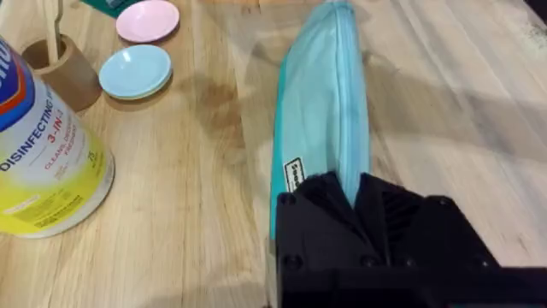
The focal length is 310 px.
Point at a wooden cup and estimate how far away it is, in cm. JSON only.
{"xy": [71, 77], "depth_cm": 30.9}
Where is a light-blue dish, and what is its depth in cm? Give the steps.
Position in the image: (135, 71)
Edge pixels: (100, 83), (170, 60)
Apparent size = sqrt((170 - 100)**2 + (83 - 60)**2) = 74 px
Physical size ~ 7.8 cm
Distance = focal length * physical size / apparent size = 310 * 7.8 / 74 = 32.7 cm
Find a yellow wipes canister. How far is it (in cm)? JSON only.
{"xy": [55, 158], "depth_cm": 22.3}
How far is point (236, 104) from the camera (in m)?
0.335
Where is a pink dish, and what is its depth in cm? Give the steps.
Position in the image: (147, 21)
Edge pixels: (116, 21), (178, 21)
Apparent size = 178 - 116 = 62 px
Physical size ~ 7.9 cm
Distance = focal length * physical size / apparent size = 310 * 7.9 / 62 = 39.5 cm
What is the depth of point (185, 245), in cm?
26.2
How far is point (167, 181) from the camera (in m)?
0.292
